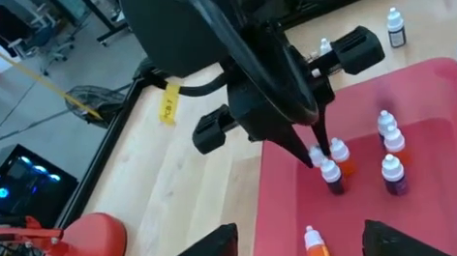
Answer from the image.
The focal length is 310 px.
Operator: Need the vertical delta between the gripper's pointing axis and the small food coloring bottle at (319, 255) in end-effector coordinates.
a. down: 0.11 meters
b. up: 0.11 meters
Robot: a.
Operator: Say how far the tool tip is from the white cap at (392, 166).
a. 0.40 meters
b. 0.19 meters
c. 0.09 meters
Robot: b.
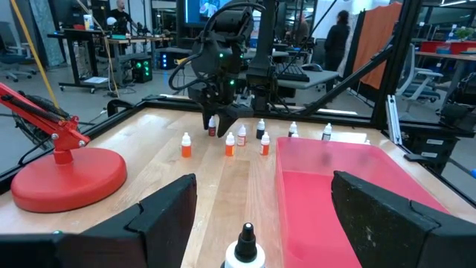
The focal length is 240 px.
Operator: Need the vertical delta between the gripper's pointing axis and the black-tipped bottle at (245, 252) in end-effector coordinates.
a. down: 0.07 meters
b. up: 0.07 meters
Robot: a.
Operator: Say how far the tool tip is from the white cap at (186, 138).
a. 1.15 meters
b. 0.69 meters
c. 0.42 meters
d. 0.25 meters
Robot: c.
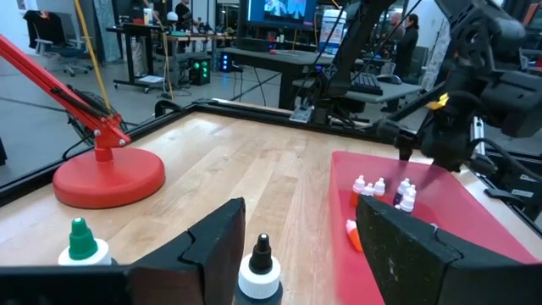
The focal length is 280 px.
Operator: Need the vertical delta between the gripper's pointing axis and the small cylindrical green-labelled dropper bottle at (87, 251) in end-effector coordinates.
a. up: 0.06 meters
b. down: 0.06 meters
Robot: b.
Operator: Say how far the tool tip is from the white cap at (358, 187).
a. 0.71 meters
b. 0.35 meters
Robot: b.
